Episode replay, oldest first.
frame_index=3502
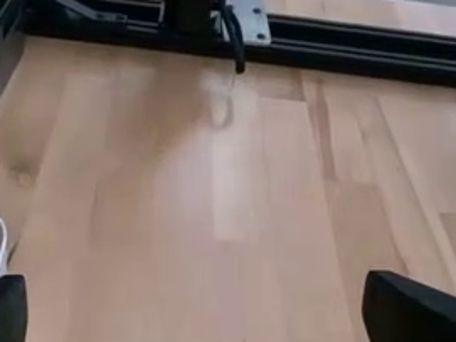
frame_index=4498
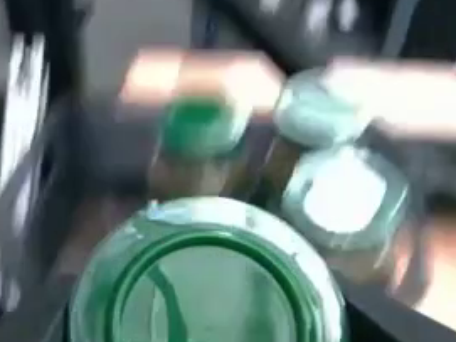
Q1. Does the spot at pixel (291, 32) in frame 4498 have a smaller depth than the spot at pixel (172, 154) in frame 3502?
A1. yes

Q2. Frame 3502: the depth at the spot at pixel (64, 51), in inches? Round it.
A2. about 22 in

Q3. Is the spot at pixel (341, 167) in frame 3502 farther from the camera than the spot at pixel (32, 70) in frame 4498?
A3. yes

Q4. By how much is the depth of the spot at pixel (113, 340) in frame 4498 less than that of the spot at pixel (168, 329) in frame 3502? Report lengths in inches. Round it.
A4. 11 in

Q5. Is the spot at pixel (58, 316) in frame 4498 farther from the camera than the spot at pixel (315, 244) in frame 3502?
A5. no

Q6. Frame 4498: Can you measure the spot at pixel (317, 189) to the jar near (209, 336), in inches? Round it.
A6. about 6 in

